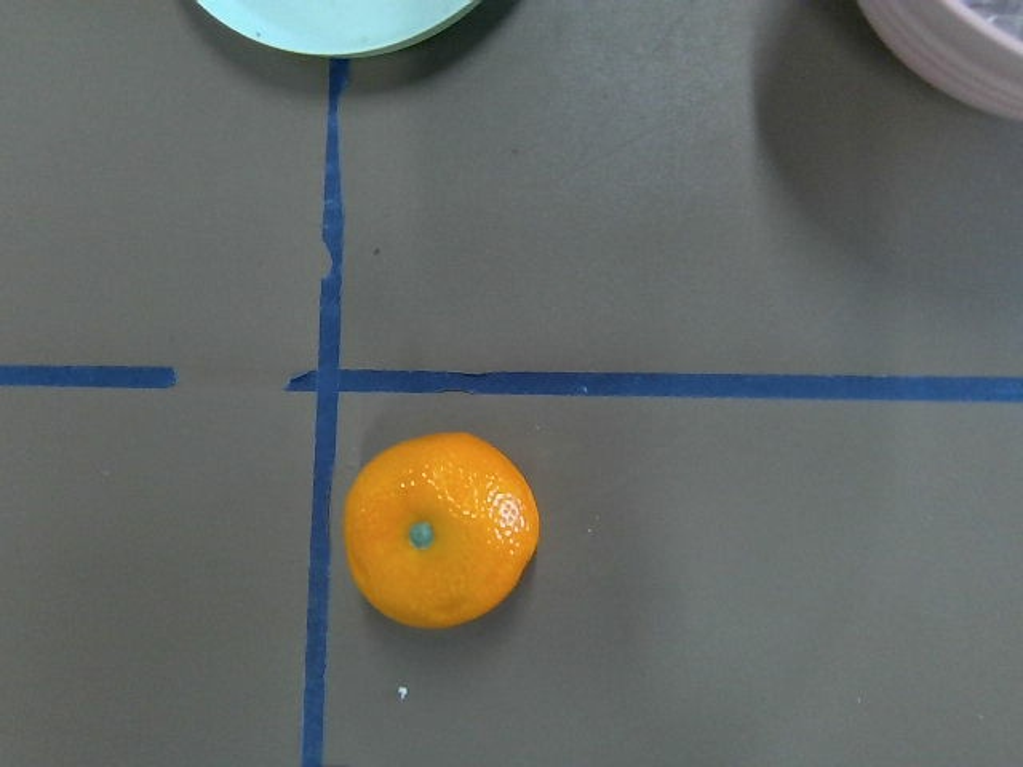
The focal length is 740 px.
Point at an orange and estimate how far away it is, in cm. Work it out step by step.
Location: (441, 520)
Endpoints: (348, 553), (534, 506)
Apparent span = sqrt((534 - 348)^2 + (553 - 506)^2) = 192 px
Physical span ≈ 7.2 cm
Depth = focal length * physical span / apparent span = 740 * 7.2 / 192 = 27.8 cm
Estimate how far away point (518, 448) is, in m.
0.32
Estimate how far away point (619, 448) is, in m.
0.31
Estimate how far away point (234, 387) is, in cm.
33.4
